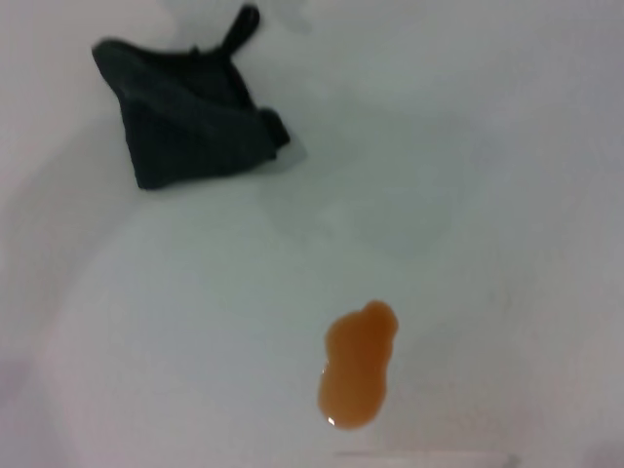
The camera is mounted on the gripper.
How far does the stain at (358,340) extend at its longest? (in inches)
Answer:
around 2.7 in
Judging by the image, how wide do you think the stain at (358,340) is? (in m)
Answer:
Somewhere near 0.032 m.
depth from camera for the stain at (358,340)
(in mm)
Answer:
Its depth is about 326 mm.
